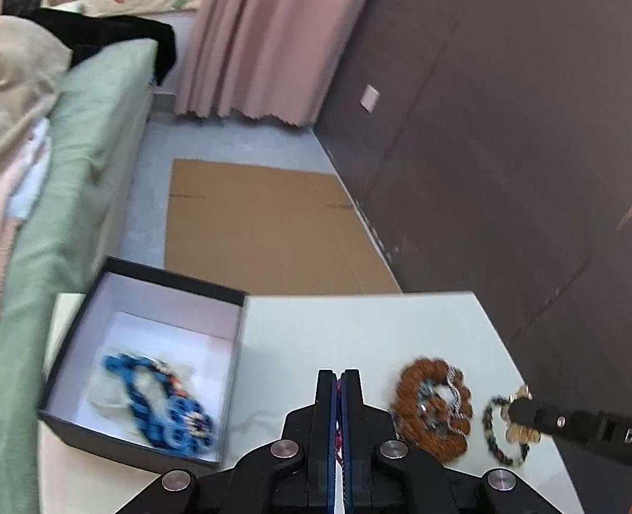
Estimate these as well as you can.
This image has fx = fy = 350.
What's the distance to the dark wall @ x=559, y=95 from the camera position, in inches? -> approximately 22.3 in
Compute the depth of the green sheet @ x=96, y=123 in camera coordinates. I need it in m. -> approximately 0.458 m
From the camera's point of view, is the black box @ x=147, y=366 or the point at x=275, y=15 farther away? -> the point at x=275, y=15
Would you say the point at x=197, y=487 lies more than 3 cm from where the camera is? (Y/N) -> Y
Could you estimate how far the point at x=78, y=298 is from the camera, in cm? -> approximately 23.5 cm
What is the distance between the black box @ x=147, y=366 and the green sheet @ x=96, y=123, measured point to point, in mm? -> approximately 460 mm
